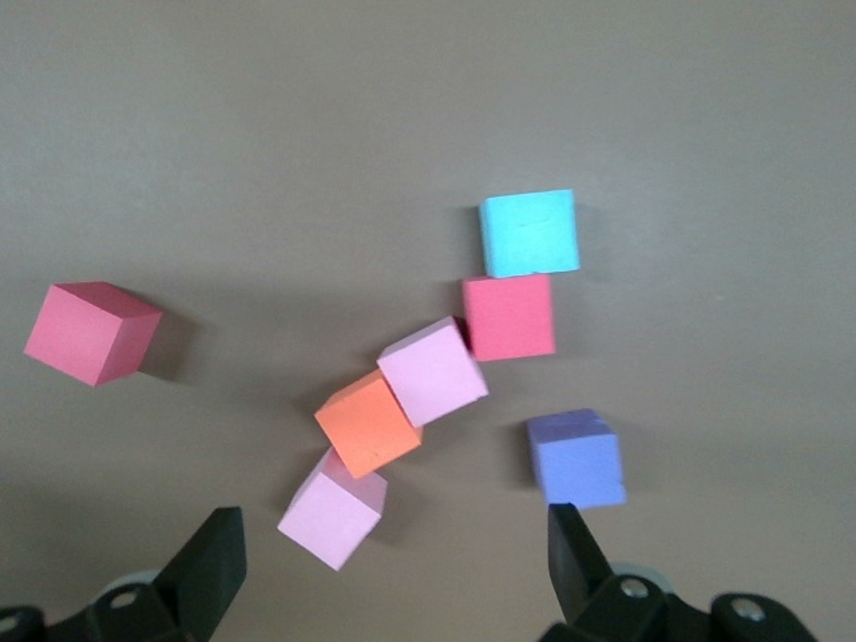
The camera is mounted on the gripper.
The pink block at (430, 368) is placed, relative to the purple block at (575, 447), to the left in this shot.
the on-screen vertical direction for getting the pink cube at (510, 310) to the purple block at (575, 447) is down
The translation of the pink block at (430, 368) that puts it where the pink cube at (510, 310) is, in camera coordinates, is 2.3 inches right, 1.7 inches up and 0.3 inches back.
